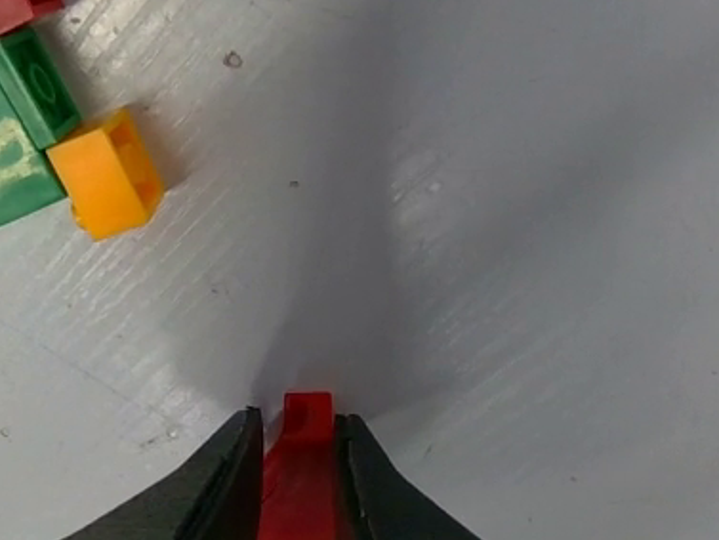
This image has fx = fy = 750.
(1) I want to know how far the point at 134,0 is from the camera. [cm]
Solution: 11.9 centimetres.
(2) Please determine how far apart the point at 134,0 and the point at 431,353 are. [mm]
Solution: 82 millimetres.
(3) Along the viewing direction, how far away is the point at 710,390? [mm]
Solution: 157 millimetres.
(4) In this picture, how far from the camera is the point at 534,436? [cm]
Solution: 15.8 centimetres.
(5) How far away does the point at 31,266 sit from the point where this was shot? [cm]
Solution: 13.4 centimetres.
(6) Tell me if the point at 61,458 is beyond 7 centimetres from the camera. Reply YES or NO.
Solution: YES.
